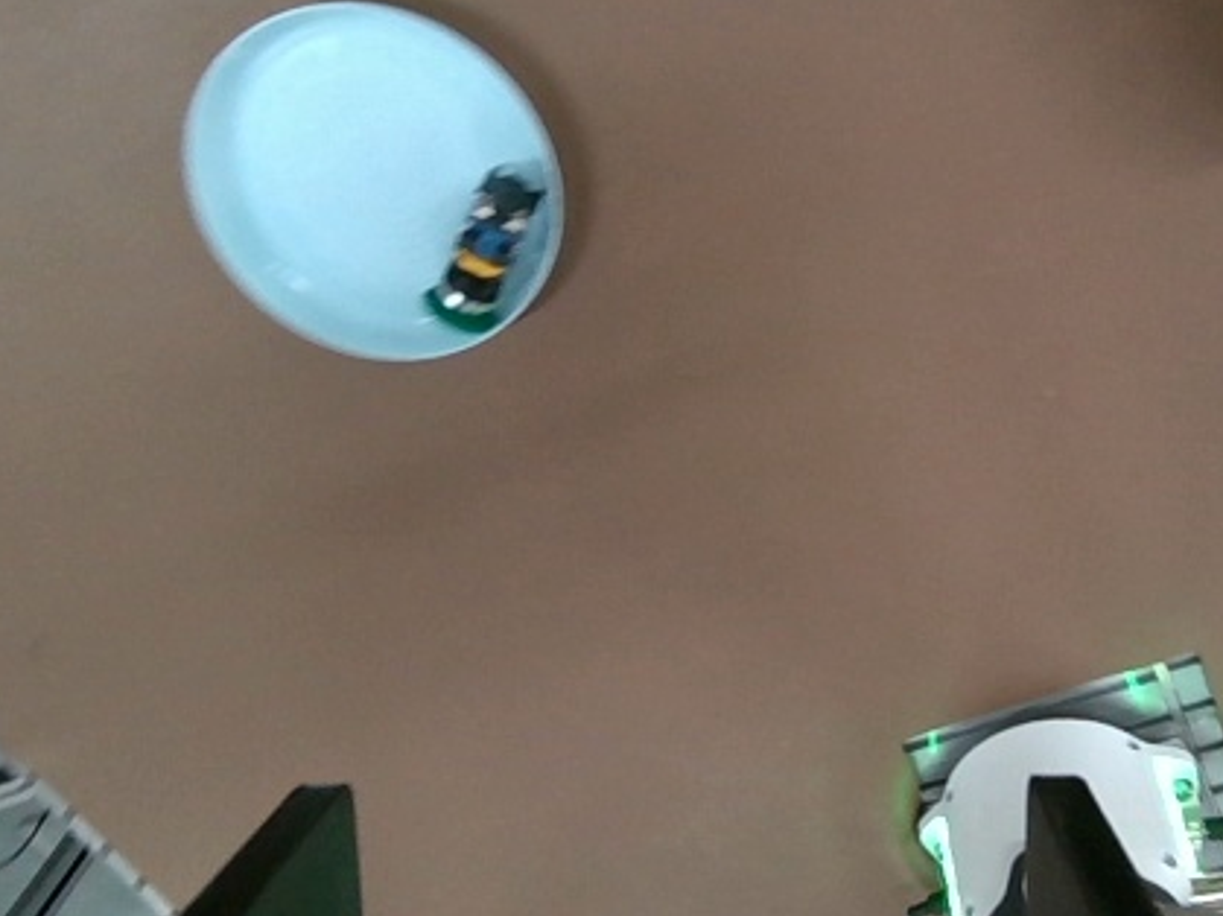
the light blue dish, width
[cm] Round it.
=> 19
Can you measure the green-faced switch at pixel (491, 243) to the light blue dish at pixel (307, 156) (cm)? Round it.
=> 11
